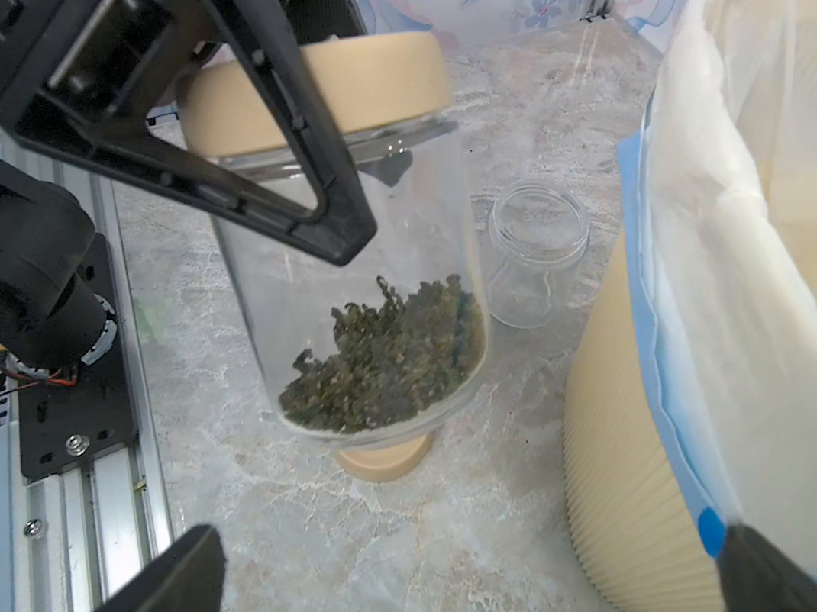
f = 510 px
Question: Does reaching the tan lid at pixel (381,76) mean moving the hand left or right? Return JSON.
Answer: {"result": "left"}

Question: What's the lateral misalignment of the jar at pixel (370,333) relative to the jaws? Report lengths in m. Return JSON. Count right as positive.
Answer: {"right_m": -0.036}

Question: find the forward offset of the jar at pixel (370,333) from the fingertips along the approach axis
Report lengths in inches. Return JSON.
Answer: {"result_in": 2.9}

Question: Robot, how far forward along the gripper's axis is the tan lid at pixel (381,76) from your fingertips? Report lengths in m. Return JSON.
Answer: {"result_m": 0.082}

